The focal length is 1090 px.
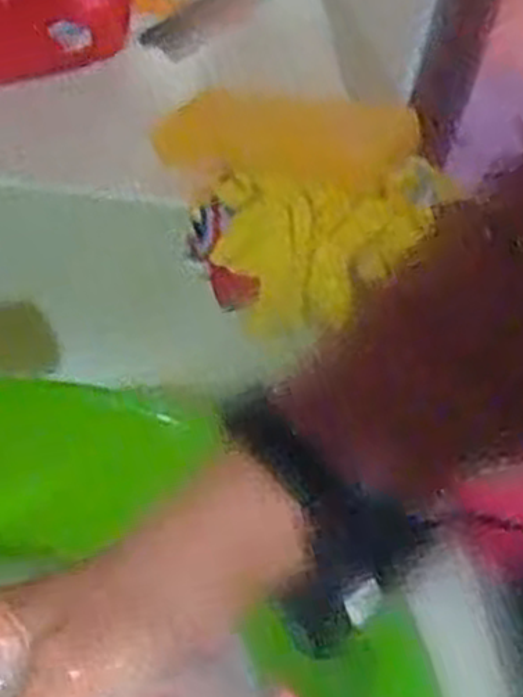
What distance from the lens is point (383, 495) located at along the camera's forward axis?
1.295ft

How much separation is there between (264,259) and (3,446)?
0.173 meters

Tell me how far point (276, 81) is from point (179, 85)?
84mm

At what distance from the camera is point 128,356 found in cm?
73.1

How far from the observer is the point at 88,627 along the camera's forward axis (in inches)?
14.38

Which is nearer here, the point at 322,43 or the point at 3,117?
the point at 3,117

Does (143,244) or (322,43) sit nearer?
(143,244)

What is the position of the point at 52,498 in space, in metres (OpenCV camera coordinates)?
(-0.116, 0.083, 0.598)

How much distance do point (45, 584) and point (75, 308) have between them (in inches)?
13.69

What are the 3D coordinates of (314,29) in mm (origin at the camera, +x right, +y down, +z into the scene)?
(36, -224, 785)

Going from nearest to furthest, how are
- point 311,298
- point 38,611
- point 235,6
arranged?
1. point 38,611
2. point 311,298
3. point 235,6

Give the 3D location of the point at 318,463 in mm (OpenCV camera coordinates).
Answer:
(20, 42, 397)

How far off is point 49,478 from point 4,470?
0.97 inches

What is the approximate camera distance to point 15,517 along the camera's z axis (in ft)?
1.971

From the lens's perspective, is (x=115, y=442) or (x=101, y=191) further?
(x=101, y=191)

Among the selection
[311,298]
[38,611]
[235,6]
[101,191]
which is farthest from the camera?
[235,6]

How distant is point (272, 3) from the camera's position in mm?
780

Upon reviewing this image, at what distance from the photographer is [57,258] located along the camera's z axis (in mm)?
690

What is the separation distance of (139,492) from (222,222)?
0.165m

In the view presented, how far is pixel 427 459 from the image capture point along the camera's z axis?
0.392m

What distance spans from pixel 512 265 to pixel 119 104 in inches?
16.81

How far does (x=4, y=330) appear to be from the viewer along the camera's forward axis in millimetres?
716

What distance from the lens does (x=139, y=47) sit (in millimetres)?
729
